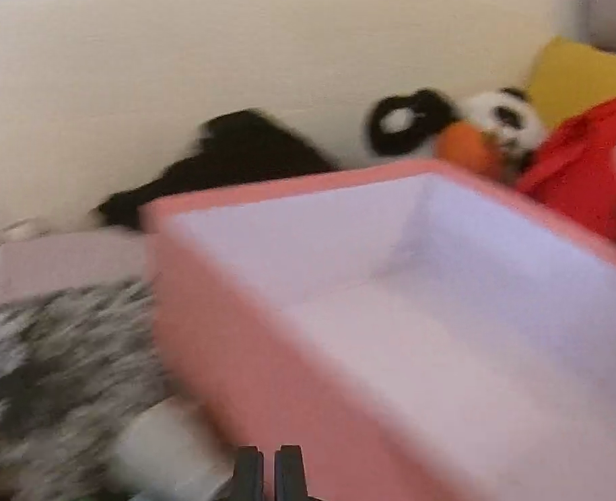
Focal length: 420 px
Which one is closer up, the spot at pixel <357, 464> or the white cup at <170, 457>?
spot at pixel <357, 464>
Can you tell how far the yellow cushion at <588, 73> is from the camera (metres)?
0.698
Tell which is farther away: the spot at pixel <564, 108> or the spot at pixel <379, 206>.
spot at pixel <564, 108>
How much distance separates the camera from the spot at pixel <33, 58> (metres)?
0.536
Judge whether the spot at pixel <551, 248> lies more than 0.2 m away from the camera. Yes or no?
yes
What is the direct line distance between the yellow cushion at <588, 73> and the spot at pixel <594, 130> (metres)?
0.324
What depth would a depth sensor at the camera report for the spot at pixel <594, 130> (metres)?
0.473
